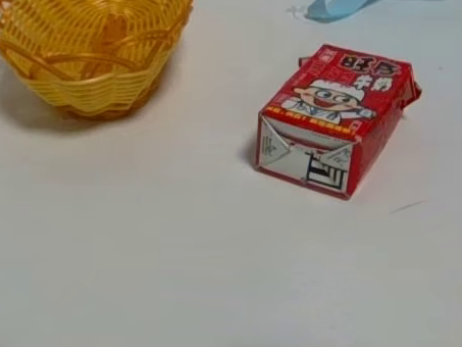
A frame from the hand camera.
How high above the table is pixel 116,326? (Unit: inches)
0.0 inches.
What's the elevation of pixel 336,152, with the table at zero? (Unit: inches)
1.0 inches.
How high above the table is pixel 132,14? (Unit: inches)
0.8 inches.
